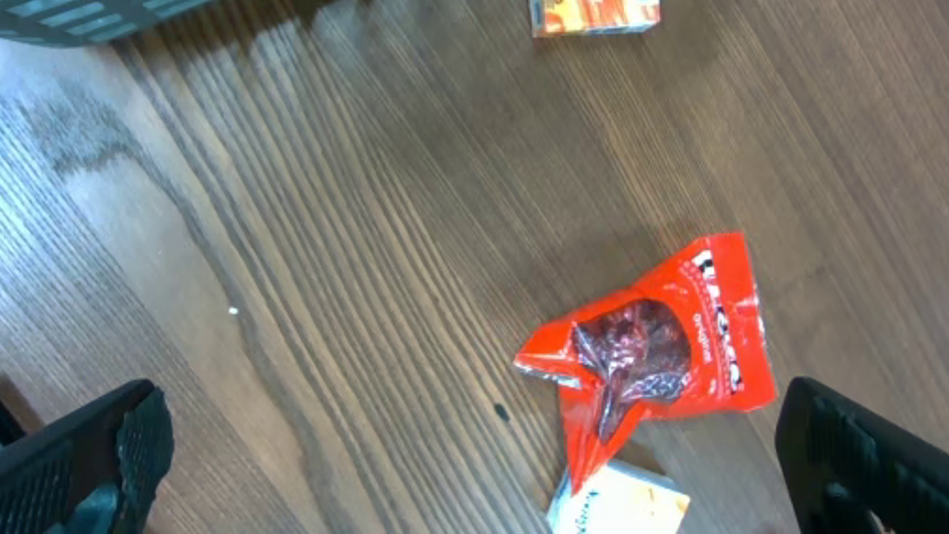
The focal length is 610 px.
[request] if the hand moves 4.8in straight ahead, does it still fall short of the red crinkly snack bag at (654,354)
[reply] yes
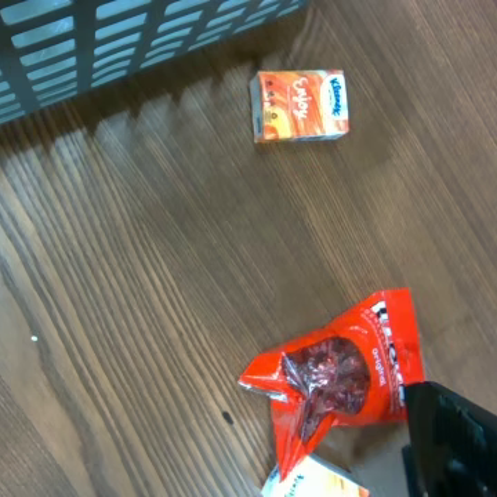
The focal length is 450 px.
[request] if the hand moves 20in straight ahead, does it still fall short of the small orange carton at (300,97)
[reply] no
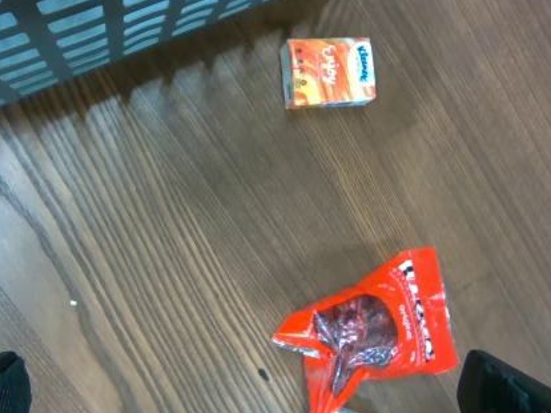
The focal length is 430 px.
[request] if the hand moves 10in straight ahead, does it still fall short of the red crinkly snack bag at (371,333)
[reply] no
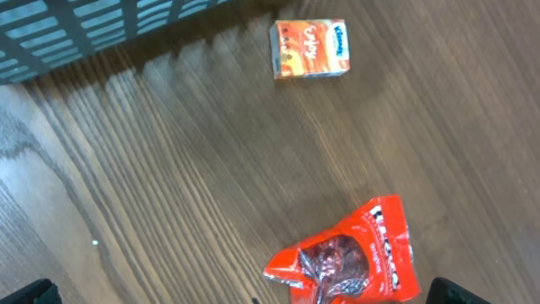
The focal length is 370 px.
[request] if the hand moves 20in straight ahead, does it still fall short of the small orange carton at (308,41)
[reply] no
